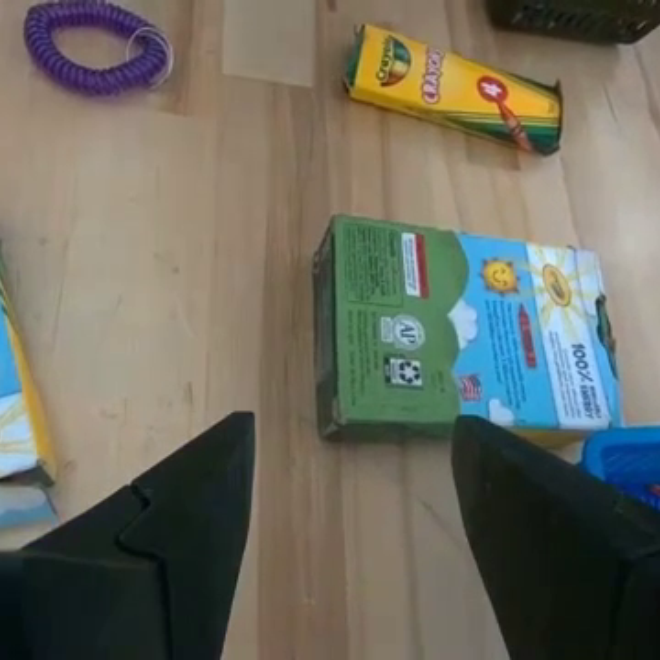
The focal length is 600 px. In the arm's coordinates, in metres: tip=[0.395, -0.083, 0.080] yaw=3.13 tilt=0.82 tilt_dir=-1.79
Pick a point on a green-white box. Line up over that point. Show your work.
Green-white box: at (462, 330)
Going straight down, the gripper lands at: (280, 508)
Gap right in the picture ≈ 0.055 m
Gap up in the picture ≈ 0.056 m
Picture right, in the arm's axes = (cos(yaw), sin(yaw)) = (cos(3.13), sin(3.13)) = (-1.000, 0.012)
Picture up, in the arm's axes = (-sin(yaw), cos(yaw)) = (-0.012, -1.000)
Move = gap right · picture right + gap up · picture up = 0.055 · (-1.000, 0.012) + 0.056 · (-0.012, -1.000) = (-0.056, -0.055) m
New position = tip + move = (0.395, -0.083) + (-0.056, -0.055) = (0.339, -0.138) m
Length of the move = √((-0.056)² + (-0.055)²) = 0.078 m
Lined up before the move (within 0.02 m)? 0.078 ≥ 0.02, so no
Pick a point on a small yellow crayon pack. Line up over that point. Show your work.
Small yellow crayon pack: at (453, 88)
Going straight down, the gripper lands at: (280, 508)
Gap right in the picture ≈ 0.070 m
Gap up in the picture ≈ 0.180 m
Picture right, in the arm's axes = (cos(yaw), sin(yaw)) = (cos(3.13), sin(3.13)) = (-1.000, 0.012)
Picture up, in the arm's axes = (-sin(yaw), cos(yaw)) = (-0.012, -1.000)
Move = gap right · picture right + gap up · picture up = 0.070 · (-1.000, 0.012) + 0.180 · (-0.012, -1.000) = (-0.072, -0.179) m
New position = tip + move = (0.395, -0.083) + (-0.072, -0.179) = (0.323, -0.262) m
Length of the move = √((-0.072)² + (-0.179)²) = 0.193 m
Lined up before the move (within 0.02 m)? 0.193 ≥ 0.02, so no
